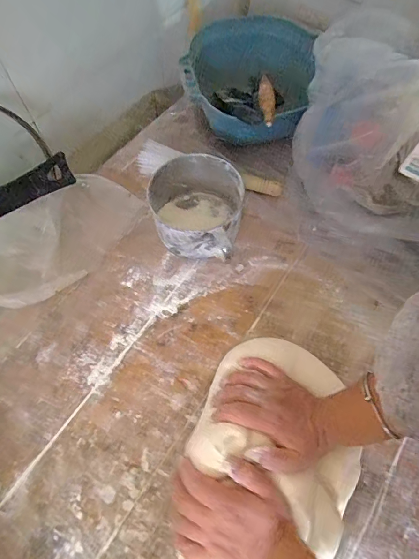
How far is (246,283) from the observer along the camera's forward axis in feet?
1.91

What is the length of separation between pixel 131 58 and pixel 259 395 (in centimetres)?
93.6

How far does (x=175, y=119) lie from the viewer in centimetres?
68.9

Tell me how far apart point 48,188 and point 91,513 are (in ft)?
1.52

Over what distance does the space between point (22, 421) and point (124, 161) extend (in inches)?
18.21

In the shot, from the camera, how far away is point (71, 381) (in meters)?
0.52

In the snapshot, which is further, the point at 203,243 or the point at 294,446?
the point at 203,243

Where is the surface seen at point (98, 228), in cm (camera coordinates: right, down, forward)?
(-18.8, -8.7, 60.6)

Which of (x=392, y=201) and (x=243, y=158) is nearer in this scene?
(x=392, y=201)

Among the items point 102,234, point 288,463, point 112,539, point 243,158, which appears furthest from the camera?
point 243,158

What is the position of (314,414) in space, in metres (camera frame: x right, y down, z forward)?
(0.124, 0.158, 0.422)

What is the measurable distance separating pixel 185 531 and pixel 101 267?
1.266ft

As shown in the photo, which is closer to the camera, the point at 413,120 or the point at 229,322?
the point at 413,120

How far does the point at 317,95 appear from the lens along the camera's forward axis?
0.47 meters

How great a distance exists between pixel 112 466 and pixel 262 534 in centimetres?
21.0

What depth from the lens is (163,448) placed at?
484 mm

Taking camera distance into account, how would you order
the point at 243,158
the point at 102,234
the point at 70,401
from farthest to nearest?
the point at 243,158
the point at 102,234
the point at 70,401

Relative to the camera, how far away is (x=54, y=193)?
0.57 m

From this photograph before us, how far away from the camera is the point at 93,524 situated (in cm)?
44.7

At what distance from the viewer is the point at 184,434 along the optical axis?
491mm

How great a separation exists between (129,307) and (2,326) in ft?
0.64

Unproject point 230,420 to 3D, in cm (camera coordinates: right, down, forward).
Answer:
(2.4, 16.1, 41.1)

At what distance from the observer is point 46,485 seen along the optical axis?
0.46 metres
